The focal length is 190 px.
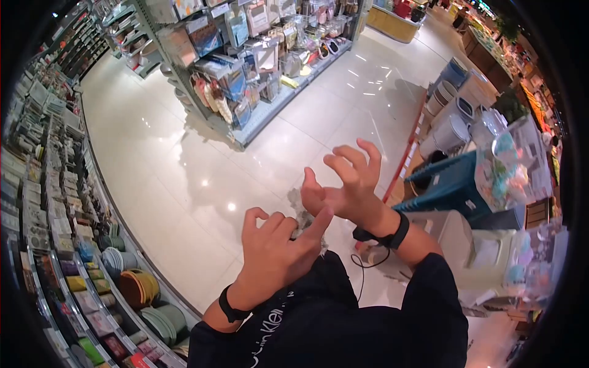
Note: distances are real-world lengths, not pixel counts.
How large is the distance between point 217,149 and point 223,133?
0.20m

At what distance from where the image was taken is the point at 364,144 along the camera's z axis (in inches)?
8.44

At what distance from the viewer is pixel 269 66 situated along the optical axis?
45.13 inches

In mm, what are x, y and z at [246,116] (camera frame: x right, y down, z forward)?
(-311, -520, 1394)

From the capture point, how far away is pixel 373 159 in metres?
0.21

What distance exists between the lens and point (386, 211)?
26.5cm

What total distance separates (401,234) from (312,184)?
17.7 cm

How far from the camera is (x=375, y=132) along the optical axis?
5626mm

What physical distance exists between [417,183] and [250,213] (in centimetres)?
149.2

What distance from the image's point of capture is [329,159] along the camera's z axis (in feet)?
0.65

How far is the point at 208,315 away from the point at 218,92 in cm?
115.1

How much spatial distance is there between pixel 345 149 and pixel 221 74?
928 mm

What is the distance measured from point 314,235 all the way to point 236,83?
113.0 cm

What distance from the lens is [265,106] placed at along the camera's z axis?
154.9 cm

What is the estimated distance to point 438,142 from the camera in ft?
3.96

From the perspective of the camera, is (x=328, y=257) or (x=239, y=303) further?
(x=328, y=257)

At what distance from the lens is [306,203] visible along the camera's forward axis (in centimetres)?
19.8

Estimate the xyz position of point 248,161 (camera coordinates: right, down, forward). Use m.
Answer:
(-0.356, -0.209, 1.777)

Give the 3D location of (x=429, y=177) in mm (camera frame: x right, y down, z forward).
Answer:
(978, -36, 1020)
